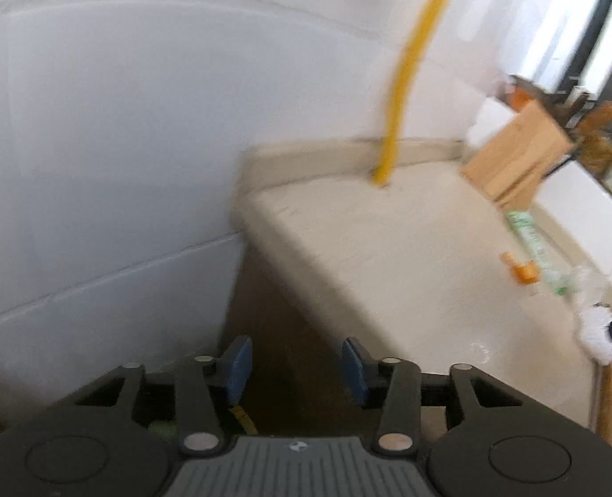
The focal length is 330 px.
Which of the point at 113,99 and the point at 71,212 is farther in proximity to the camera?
the point at 71,212

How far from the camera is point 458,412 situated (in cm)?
6.9

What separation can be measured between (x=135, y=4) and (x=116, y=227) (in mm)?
186

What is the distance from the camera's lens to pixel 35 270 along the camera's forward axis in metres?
0.214

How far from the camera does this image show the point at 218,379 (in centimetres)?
9.4

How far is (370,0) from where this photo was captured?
25.4 cm

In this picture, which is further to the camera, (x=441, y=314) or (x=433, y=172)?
(x=433, y=172)

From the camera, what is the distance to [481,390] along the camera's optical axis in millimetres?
80

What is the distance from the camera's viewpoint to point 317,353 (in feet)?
1.162

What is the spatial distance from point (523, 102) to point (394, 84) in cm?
41.3

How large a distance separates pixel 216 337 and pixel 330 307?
1.019ft

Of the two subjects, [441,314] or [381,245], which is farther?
[381,245]

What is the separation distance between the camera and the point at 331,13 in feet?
0.801

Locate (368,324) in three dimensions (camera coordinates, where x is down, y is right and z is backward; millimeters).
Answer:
(58, 48, -250)

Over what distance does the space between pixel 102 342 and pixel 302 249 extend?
0.872 feet

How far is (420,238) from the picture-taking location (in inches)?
14.24

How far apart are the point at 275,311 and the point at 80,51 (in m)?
0.331

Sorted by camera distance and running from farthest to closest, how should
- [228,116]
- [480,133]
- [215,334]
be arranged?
1. [480,133]
2. [215,334]
3. [228,116]

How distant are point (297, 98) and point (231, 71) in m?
0.083

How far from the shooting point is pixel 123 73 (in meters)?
0.175

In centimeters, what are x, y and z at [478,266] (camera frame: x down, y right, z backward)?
(1.9, 21.1, -36.7)

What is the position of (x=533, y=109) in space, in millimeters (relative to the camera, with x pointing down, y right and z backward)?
(-256, 409, -457)

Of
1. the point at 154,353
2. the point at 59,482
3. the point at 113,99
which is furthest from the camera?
the point at 154,353
